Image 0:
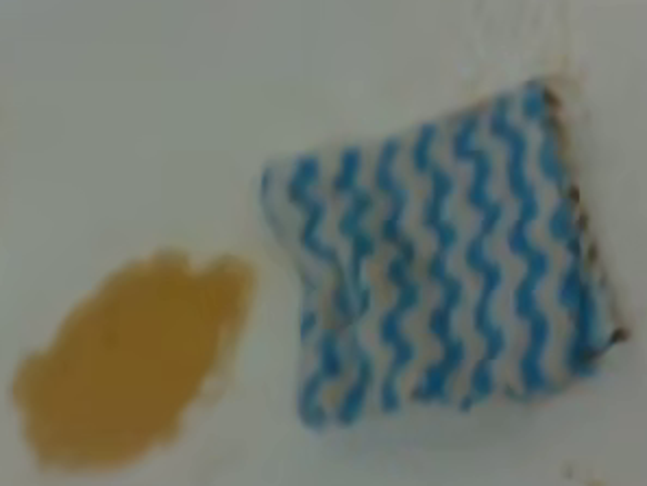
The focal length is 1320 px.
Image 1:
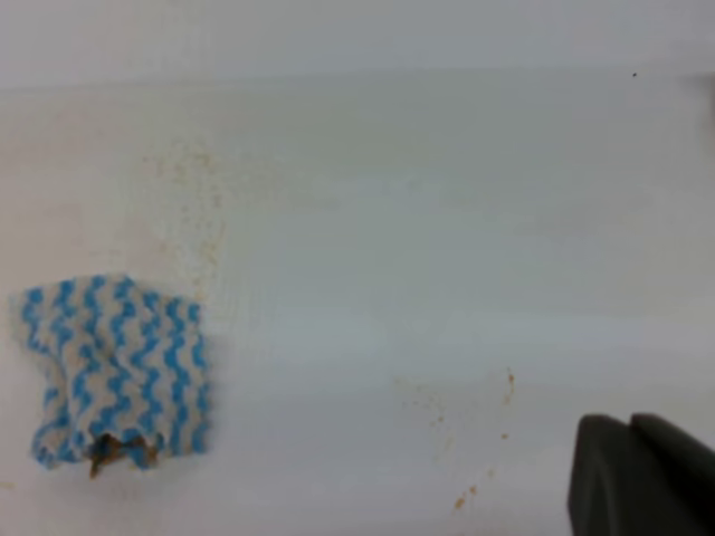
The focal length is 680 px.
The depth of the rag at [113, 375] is 28.7 centimetres.
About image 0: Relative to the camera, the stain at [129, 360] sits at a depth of 45.4 centimetres.
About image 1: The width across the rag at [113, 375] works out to 7.0 centimetres.
